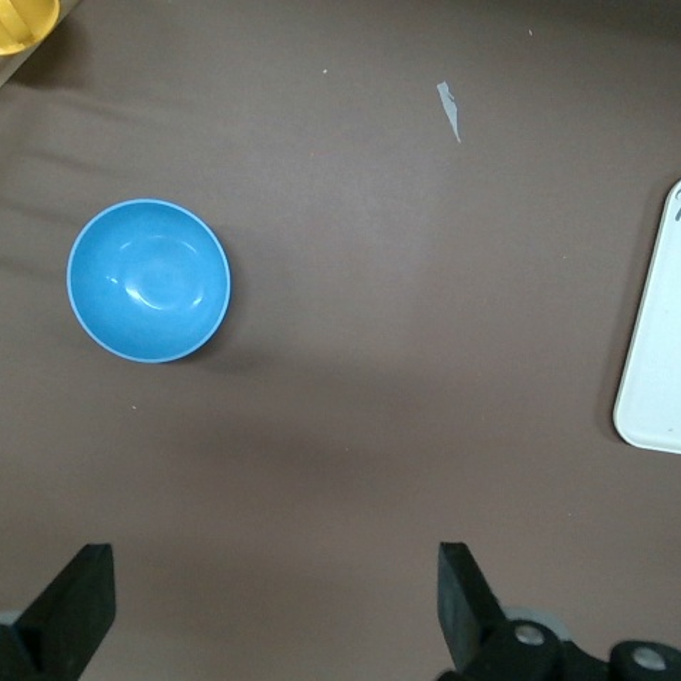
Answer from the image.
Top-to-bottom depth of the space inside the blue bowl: 3.7 cm
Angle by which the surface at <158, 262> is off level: 11°
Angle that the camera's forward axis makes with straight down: 9°
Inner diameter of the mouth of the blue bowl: 12.7 cm
